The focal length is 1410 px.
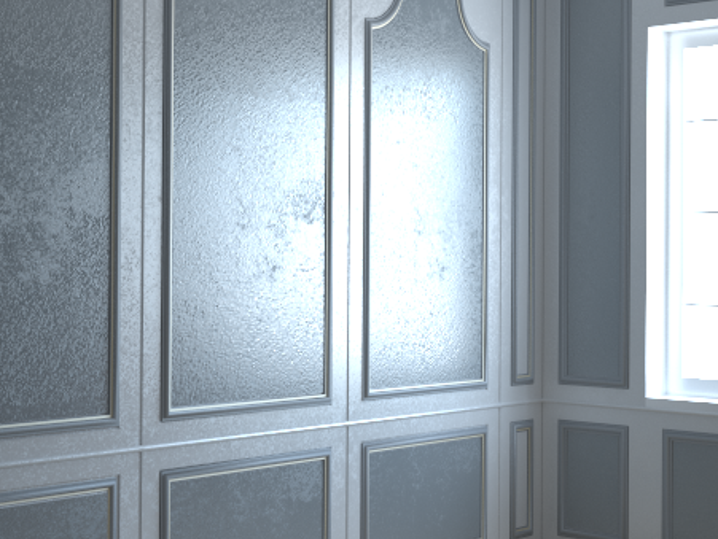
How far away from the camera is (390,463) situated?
5.46 metres

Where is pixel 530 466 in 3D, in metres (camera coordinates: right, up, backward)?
(0.74, -0.86, -6.21)

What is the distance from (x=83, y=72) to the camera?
4271 millimetres

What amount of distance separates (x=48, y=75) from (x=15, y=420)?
3.39 feet

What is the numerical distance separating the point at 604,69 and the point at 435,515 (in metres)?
2.03

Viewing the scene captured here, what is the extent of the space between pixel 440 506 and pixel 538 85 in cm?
190

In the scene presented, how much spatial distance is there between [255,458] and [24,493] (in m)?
0.99

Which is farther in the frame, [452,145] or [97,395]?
[452,145]

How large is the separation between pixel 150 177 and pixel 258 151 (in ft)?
1.69

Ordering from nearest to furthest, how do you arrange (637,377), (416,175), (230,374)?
1. (230,374)
2. (416,175)
3. (637,377)

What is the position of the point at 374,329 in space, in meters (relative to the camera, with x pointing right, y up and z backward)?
(0.06, -0.23, -5.38)

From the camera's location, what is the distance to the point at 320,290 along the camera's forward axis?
5.14 m

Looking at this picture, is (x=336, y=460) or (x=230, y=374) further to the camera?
(x=336, y=460)

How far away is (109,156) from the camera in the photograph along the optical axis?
4.35m

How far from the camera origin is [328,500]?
5.16 m

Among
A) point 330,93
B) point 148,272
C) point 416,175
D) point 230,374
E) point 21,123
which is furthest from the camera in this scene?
point 416,175

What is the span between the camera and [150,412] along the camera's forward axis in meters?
4.50

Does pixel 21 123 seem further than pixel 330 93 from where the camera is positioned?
No

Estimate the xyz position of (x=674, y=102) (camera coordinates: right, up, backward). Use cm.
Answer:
(133, 71, -608)

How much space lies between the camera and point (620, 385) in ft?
19.8

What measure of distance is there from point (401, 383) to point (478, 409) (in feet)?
1.74

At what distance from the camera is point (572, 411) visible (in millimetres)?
6200

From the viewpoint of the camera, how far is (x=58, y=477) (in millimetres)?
4210
